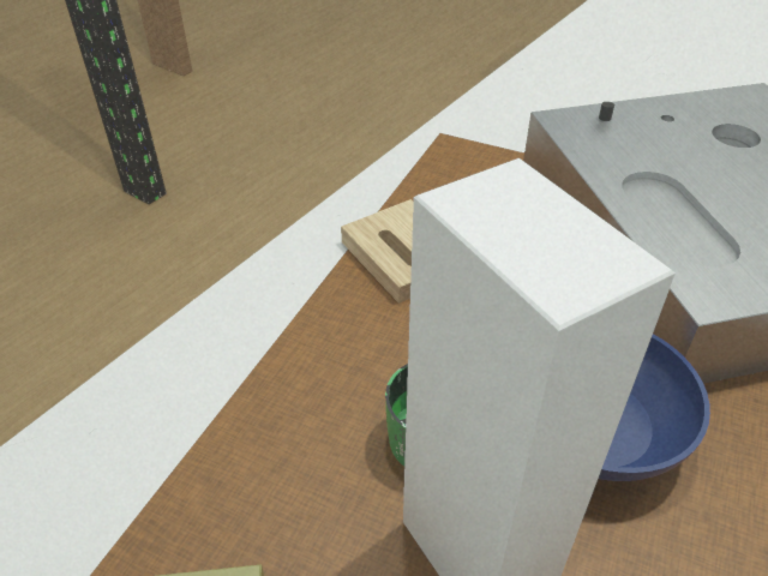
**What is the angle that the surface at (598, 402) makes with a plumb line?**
0 degrees.

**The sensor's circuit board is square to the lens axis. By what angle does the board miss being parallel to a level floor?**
47 degrees.

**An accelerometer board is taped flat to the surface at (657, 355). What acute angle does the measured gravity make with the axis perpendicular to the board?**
71 degrees.

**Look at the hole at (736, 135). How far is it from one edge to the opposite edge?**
3.1 cm.

